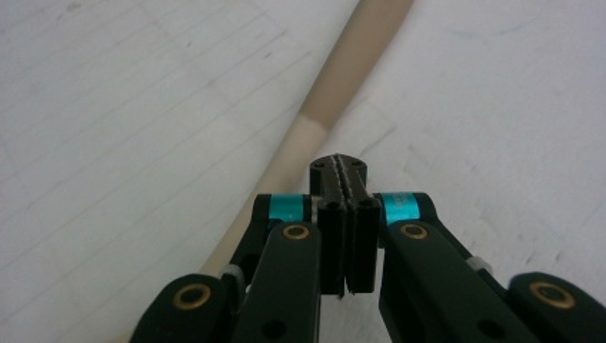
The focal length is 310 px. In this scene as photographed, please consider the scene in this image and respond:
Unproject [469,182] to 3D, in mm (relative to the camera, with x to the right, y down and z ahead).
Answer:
(65, 4, 121)

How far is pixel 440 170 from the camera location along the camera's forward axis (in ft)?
0.406

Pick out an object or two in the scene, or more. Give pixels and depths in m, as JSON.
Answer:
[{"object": "wooden spatula", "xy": [343, 79], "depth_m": 0.145}]

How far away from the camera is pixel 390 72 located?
145mm

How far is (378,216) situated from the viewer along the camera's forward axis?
0.245 feet

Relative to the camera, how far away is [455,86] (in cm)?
13.9

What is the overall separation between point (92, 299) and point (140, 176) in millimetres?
50

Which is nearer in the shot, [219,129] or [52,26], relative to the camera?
[219,129]

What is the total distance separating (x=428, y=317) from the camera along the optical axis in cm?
5.3

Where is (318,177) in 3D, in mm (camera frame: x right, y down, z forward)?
(5, 2, 93)

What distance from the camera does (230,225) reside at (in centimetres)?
12.2

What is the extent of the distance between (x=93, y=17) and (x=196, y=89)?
88 mm

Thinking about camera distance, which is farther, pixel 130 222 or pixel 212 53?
pixel 212 53

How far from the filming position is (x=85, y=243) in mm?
123

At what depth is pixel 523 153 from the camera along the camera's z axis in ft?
0.407

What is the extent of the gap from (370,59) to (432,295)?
0.123 m

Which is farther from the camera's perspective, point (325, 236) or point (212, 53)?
point (212, 53)

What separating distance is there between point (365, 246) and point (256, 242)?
0.026m
